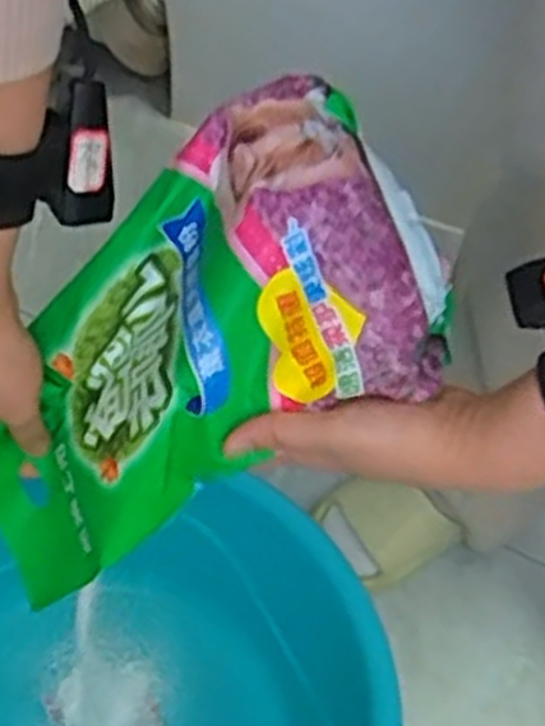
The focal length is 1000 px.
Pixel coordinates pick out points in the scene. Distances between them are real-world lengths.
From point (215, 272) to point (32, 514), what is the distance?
0.634ft

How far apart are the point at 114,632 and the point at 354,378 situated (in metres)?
0.544

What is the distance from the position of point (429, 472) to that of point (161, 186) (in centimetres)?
20.2

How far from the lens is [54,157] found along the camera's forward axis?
473 millimetres

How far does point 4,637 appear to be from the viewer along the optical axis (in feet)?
2.961

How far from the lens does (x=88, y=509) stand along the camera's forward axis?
54.4 centimetres

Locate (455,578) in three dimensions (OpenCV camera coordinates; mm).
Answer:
(182, 217, 1008)

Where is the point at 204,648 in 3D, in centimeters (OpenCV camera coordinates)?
(-6.3, 27.0, 92.5)

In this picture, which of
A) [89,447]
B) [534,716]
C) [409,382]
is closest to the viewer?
[409,382]

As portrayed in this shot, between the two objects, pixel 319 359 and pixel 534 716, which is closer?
pixel 319 359

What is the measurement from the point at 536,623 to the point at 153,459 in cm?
60.1

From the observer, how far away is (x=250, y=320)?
49.4cm

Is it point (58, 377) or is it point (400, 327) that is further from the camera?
point (58, 377)

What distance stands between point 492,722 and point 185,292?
0.602 metres

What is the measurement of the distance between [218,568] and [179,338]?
49.7cm

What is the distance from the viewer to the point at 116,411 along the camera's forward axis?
1.786 ft

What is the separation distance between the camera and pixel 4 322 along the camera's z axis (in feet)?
1.628

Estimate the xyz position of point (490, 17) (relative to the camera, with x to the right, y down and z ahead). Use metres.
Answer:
(0.200, -0.318, 1.005)

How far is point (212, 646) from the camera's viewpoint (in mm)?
926

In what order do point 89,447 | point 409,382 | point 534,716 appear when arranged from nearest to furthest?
point 409,382
point 89,447
point 534,716

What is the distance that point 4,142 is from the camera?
44.2cm

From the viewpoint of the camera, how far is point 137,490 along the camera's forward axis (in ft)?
1.709
